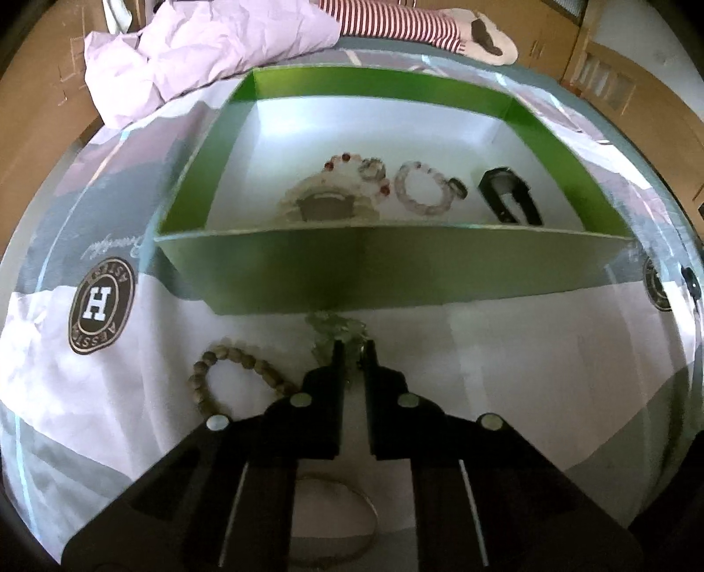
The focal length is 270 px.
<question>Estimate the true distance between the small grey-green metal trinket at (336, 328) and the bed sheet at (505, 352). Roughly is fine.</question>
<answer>10 centimeters</answer>
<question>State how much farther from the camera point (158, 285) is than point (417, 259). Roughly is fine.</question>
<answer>2 centimeters</answer>
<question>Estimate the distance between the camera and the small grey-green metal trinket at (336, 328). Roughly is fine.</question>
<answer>14 centimeters</answer>
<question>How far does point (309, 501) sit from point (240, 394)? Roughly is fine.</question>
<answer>6 centimeters</answer>
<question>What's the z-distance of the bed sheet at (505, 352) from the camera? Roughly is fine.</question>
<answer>14 centimeters</answer>
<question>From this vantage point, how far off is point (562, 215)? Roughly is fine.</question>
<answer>18 centimeters</answer>
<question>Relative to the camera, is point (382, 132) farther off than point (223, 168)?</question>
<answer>yes</answer>
